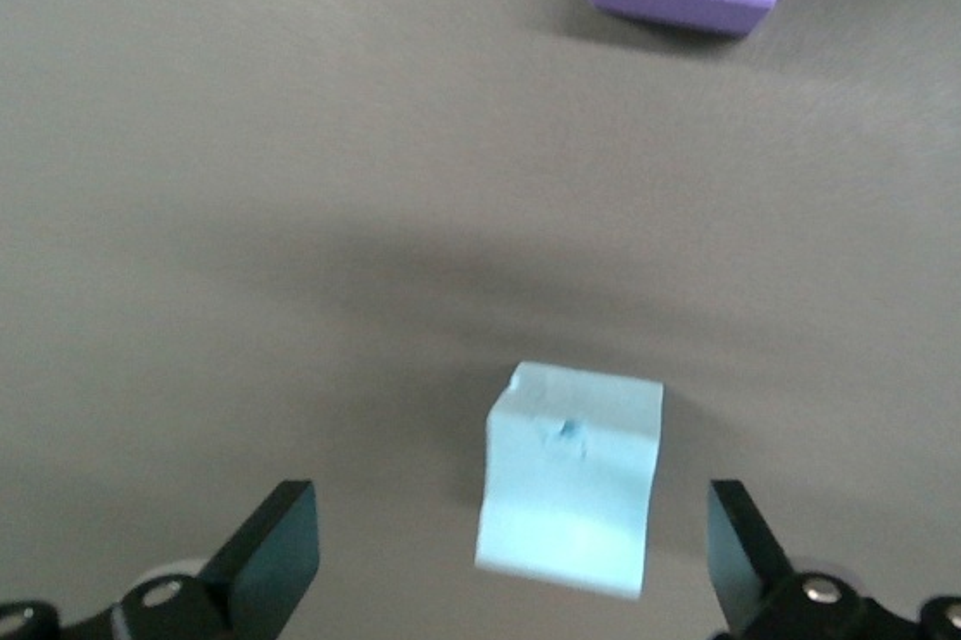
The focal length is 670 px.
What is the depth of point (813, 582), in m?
0.11
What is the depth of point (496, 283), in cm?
29.0
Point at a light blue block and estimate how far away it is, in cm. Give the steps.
Location: (575, 437)
Edge pixels: (486, 469), (649, 488)
Apparent size = sqrt((649 - 486)^2 + (488 - 469)^2) = 164 px
True size: about 5.7 cm
Depth = focal length * true size / apparent size = 670 * 5.7 / 164 = 23.3 cm
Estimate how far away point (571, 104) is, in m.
0.27
